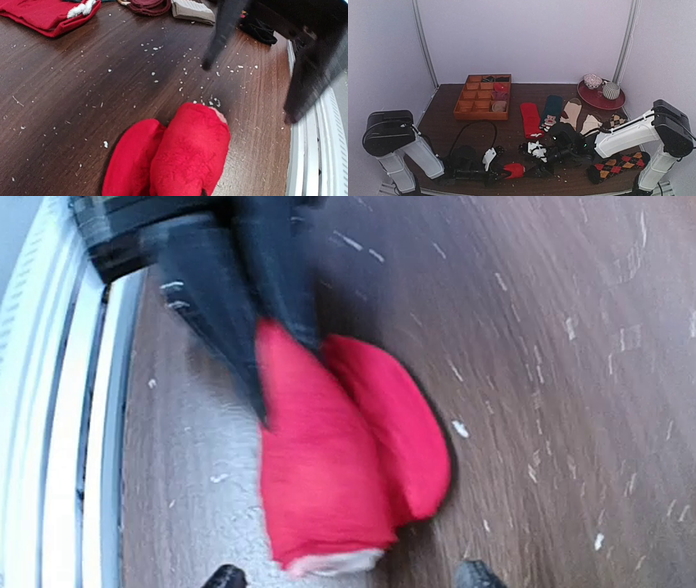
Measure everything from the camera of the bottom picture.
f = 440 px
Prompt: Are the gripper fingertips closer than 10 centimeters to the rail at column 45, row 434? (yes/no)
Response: no

